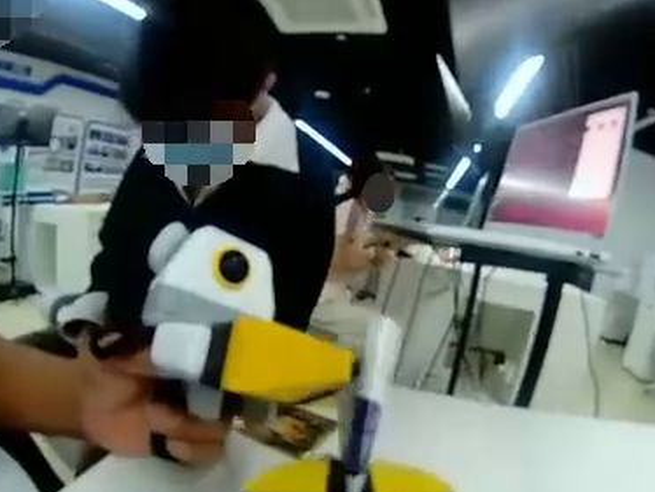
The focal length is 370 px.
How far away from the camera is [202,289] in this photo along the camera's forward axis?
0.682ft

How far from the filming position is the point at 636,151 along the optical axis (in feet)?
11.033

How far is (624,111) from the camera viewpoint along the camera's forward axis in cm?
37.4

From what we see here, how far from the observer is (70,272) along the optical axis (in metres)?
2.403

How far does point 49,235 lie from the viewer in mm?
2388

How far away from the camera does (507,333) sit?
5.921ft

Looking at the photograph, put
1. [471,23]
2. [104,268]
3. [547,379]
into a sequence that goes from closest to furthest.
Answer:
[104,268]
[471,23]
[547,379]

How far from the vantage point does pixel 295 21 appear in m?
2.782

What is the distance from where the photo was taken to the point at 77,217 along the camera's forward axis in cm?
239.9

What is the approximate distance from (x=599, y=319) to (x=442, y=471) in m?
1.832

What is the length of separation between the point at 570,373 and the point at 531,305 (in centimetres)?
45.8

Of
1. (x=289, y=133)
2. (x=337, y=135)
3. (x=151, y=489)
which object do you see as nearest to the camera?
(x=151, y=489)

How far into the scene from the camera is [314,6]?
247.3 cm

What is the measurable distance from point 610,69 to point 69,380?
393.9 cm

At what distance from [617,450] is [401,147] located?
216.93 inches

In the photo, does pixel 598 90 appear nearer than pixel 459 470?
No

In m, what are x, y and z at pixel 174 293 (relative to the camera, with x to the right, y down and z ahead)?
(-0.089, 0.025, 0.199)

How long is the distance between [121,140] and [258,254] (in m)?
5.962

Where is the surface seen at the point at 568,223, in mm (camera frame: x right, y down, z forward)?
(346, -45, 452)

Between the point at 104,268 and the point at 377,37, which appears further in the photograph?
the point at 377,37

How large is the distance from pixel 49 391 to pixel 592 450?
0.471m

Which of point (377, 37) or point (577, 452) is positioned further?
point (377, 37)

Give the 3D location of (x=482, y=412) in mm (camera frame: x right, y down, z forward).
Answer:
(160, 169, 327)
